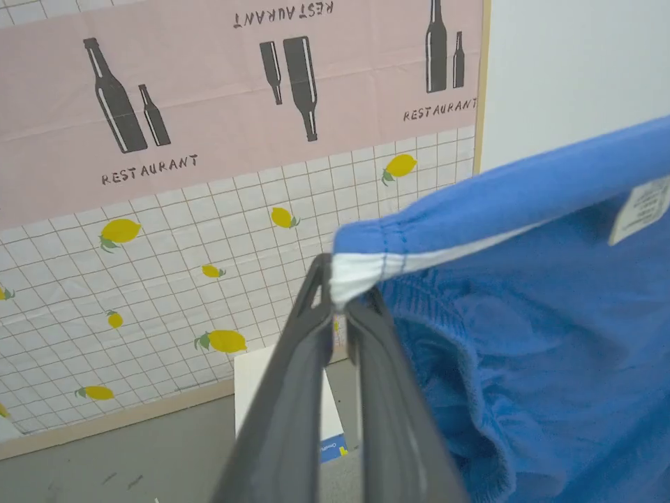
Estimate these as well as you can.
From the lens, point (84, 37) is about 49.4cm away.
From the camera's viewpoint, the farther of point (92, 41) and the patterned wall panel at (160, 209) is the patterned wall panel at (160, 209).
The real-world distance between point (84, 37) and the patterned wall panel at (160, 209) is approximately 30.0cm.
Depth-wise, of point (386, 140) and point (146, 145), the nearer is point (146, 145).
